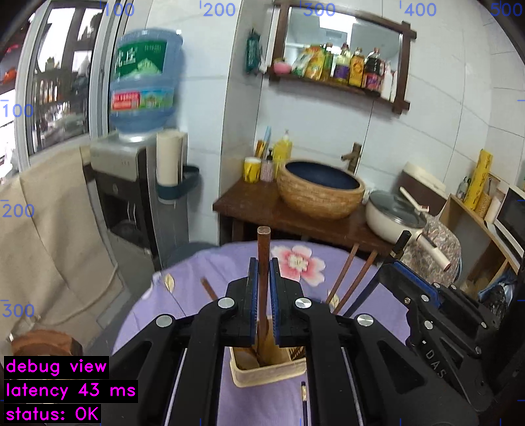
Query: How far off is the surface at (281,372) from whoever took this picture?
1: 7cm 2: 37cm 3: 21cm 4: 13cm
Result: 3
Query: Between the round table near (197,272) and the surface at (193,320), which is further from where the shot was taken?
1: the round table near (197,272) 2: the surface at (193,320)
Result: 1
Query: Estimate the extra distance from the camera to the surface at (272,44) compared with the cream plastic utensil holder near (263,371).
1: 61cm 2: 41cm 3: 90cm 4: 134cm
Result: 1
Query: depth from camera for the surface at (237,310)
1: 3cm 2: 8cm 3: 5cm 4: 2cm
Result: 2
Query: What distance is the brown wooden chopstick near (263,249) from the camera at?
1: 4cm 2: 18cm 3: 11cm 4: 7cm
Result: 3
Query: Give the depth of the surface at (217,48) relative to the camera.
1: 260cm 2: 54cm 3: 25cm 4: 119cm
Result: 2
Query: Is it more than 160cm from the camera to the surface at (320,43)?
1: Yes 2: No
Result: 2
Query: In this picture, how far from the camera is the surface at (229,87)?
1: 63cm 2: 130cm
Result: 1
